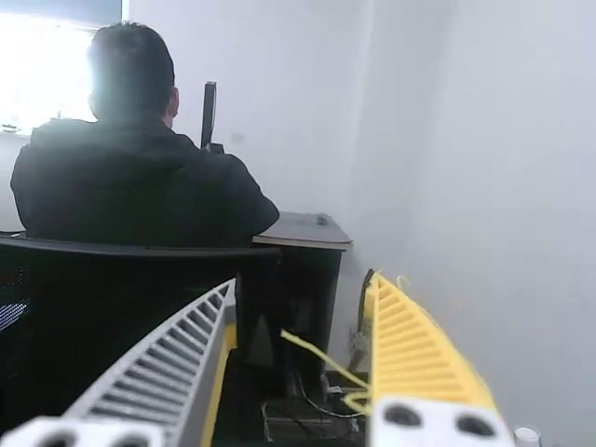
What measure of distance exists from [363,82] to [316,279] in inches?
33.31

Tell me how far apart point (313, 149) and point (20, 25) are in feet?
5.329

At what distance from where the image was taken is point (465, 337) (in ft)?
4.265

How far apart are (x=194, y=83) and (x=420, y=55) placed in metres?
0.895

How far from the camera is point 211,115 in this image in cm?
147.8

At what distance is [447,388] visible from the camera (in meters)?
0.089

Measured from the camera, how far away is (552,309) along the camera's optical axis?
95.9cm

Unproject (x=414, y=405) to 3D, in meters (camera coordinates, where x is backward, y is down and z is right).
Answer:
(-0.079, 0.035, 0.023)

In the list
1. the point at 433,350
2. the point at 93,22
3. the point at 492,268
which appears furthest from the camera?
the point at 93,22

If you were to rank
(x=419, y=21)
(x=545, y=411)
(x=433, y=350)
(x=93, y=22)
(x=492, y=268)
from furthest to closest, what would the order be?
(x=93, y=22) > (x=419, y=21) > (x=492, y=268) > (x=545, y=411) > (x=433, y=350)

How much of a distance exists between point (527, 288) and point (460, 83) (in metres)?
0.735

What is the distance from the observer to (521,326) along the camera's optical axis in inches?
41.51

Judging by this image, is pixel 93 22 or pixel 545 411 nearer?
pixel 545 411

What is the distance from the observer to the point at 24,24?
6.908 feet

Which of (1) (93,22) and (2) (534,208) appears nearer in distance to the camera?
(2) (534,208)

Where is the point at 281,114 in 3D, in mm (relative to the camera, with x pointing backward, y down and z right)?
(-1759, -436, -30)

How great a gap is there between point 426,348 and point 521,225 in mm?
1129

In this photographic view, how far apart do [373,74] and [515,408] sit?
1.259 m

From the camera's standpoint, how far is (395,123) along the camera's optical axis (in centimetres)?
169.9

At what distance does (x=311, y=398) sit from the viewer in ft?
5.679

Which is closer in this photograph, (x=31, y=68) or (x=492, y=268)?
(x=492, y=268)

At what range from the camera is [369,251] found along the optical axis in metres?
1.808

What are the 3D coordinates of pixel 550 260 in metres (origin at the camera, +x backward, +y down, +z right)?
(-0.976, 0.096, 0.603)
